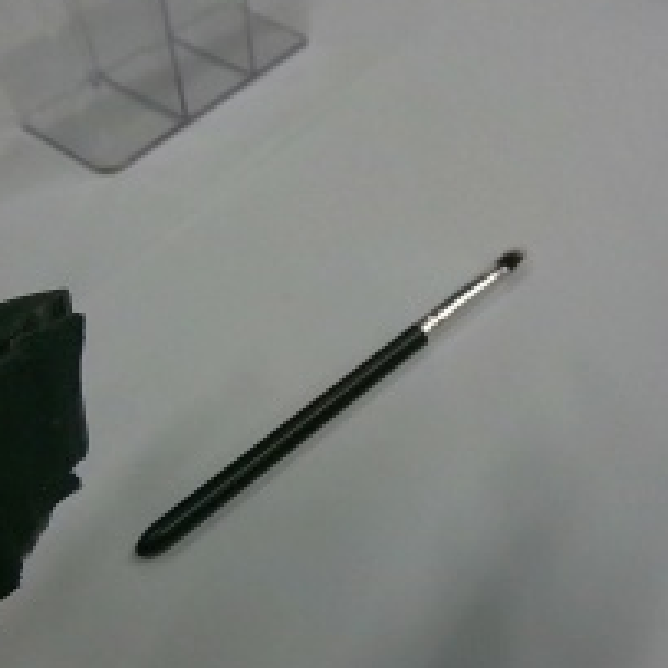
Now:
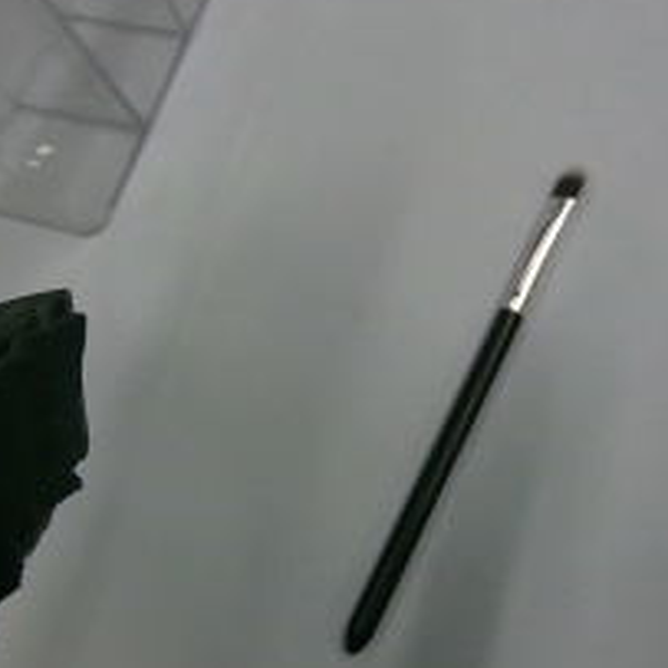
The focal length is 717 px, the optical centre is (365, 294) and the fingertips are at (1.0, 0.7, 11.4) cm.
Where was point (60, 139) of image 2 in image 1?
[119, 106]
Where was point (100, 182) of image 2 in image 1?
[132, 142]
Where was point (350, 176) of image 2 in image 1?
[332, 203]
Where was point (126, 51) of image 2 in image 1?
[202, 71]
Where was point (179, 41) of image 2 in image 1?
[245, 77]
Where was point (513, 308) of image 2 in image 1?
[422, 330]
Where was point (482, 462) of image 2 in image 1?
[349, 437]
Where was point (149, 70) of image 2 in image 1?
[212, 87]
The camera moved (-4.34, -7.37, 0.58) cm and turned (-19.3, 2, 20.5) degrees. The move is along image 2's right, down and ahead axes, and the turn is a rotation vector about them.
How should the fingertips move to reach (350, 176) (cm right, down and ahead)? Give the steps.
Match in image 1: (332, 203)
Lens distortion: small
With the camera's turn undone = (332, 203) rotated by (19.3, -2, -20.5) degrees = (223, -34)
Parallax in y = -34 - 176 = -210 px
Pixels from centre = -34 - 294 = -328 px
Depth = (focal length × move down - pixels from centre × move ahead) / parallax = (717 × (-7.37) - (-328) × 0.58) / (-210) = (-5284.29 - (-190.24)) / (-210) = -5094.05 / (-210) = 24.3 cm
Right of the camera = (x - centre x) × depth / focal length = (350 - 365) × 24.3 / 717 = -0.5 cm
Down from the camera = (y - centre y) × depth / focal length = (176 - 294) × 24.3 / 717 = -4.0 cm
From the fingertips = (right, down, depth) - fingertips = (-0.5, -4.0, 24.3) - (1.0, 0.7, 11.4) = (-1.5, -4.7, 12.9) cm
Is that point where the fingertips would close? no
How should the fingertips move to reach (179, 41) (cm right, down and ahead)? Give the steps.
Match in image 1: (245, 77)
Lens distortion: small
With the camera's turn undone = (245, 77) rotated by (19.3, -2, -20.5) degrees = (68, -150)
Parallax in y = -150 - 41 = -191 px
Pixels from centre = -150 - 294 = -444 px
Depth = (focal length × move down - pixels from centre × move ahead) / parallax = (717 × (-7.37) - (-444) × 0.58) / (-191) = (-5284.29 - (-257.52)) / (-191) = -5026.77 / (-191) = 26.3 cm
Right of the camera = (x - centre x) × depth / focal length = (179 - 365) × 26.3 / 717 = -6.8 cm
Down from the camera = (y - centre y) × depth / focal length = (41 - 294) × 26.3 / 717 = -9.3 cm
From the fingertips = (right, down, depth) - fingertips = (-6.8, -9.3, 26.3) - (1.0, 0.7, 11.4) = (-7.8, -10.0, 14.9) cm
Is that point where the fingertips would close? no
